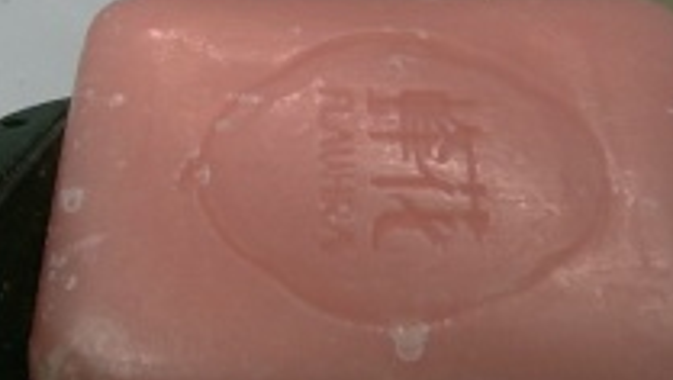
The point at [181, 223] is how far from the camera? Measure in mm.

About 71 millimetres from the camera.

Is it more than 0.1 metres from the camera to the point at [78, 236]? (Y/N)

N

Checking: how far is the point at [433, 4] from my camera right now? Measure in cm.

About 8.1 centimetres from the camera.

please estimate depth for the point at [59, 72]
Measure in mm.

That's 175 millimetres.

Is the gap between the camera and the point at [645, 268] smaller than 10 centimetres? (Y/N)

Y

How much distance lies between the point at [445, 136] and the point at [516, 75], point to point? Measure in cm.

They're about 1.1 centimetres apart.

